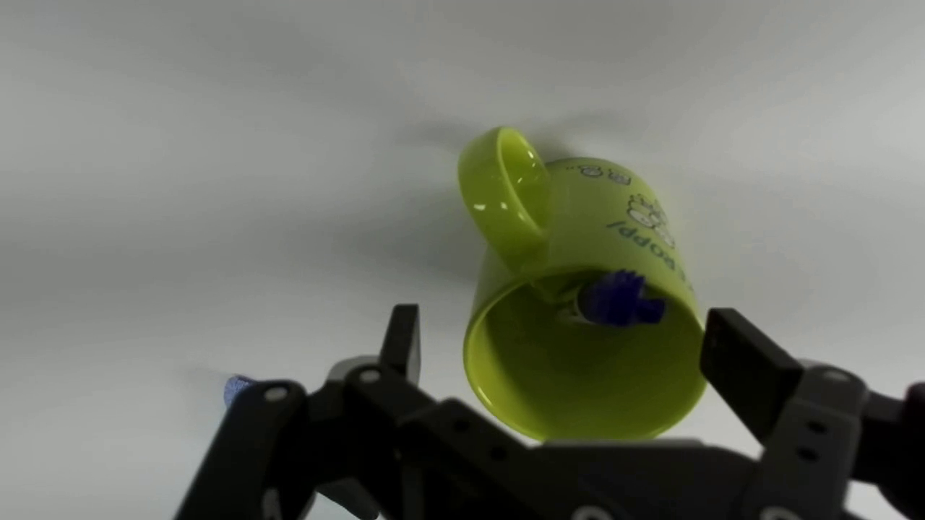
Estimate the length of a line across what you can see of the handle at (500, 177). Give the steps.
Actual size ≈ 4.8 cm
Edges: (479, 137), (540, 251)
Apparent size = √((540 − 479)² + (251 − 137)²) = 129 px
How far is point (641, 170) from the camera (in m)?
0.250
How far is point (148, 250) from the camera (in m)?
0.321
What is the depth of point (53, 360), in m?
0.395
